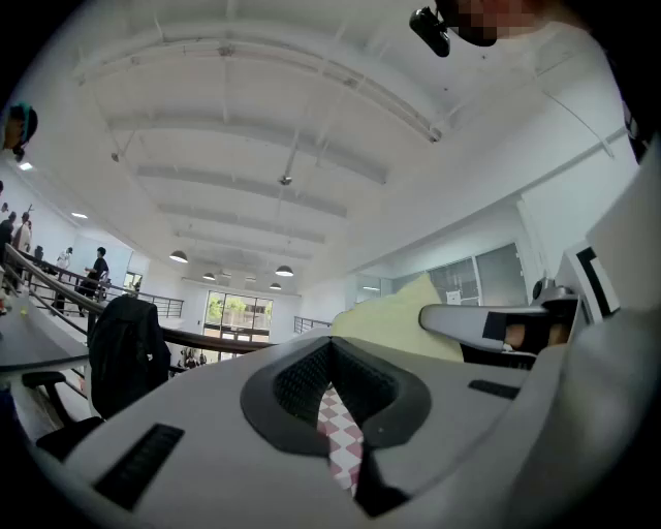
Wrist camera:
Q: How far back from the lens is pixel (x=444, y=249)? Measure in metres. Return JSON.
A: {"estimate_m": 2.948}
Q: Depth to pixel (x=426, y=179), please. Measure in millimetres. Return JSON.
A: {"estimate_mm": 1759}
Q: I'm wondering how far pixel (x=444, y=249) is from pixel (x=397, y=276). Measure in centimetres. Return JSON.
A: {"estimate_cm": 163.7}
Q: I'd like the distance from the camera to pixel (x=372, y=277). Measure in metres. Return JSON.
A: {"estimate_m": 4.279}
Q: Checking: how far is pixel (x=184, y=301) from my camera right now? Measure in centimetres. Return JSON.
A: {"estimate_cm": 506.4}
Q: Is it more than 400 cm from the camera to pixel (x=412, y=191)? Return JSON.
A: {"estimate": false}
